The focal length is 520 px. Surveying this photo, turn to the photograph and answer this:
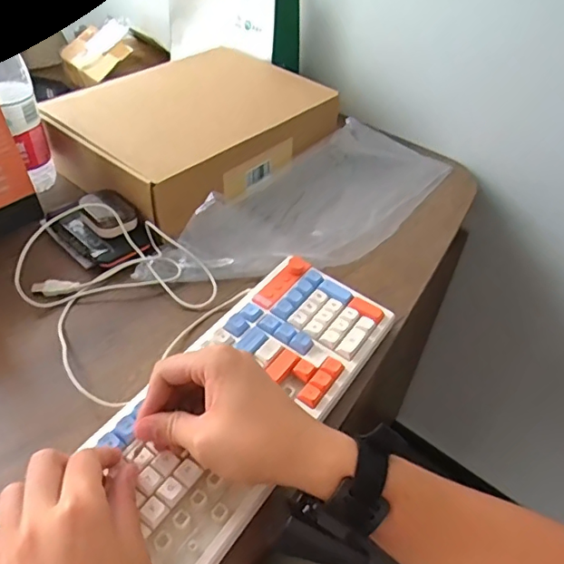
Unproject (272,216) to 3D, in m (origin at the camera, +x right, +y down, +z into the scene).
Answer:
(-0.013, -0.089, 0.702)

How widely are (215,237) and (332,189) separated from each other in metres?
0.241

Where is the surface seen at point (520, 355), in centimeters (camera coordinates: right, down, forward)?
(46.9, 14.5, 102.0)

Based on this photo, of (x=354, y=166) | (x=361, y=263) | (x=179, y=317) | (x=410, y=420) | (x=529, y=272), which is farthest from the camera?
(x=410, y=420)

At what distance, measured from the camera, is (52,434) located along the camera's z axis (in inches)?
17.94

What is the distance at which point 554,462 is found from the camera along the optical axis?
1.099m

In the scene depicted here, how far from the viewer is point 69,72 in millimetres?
1114

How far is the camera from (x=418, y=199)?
0.749 metres

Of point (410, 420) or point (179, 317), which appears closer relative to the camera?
point (179, 317)

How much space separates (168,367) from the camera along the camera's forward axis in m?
0.388

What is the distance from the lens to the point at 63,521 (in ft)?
0.957

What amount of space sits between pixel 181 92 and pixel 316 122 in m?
0.207

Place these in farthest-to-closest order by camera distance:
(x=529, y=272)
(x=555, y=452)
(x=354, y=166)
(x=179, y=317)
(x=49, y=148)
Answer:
(x=555, y=452) → (x=529, y=272) → (x=354, y=166) → (x=49, y=148) → (x=179, y=317)

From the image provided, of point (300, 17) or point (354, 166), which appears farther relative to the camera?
point (300, 17)

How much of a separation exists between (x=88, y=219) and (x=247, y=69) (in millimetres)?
388

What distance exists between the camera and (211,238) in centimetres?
58.0

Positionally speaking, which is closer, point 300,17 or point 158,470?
point 158,470

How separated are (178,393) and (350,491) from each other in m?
0.153

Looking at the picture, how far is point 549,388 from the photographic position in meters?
1.023

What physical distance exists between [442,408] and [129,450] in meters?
0.965

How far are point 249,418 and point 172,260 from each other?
1.017ft

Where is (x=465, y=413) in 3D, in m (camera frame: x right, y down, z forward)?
(0.419, 0.301, 1.185)

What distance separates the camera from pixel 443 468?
49.37 inches
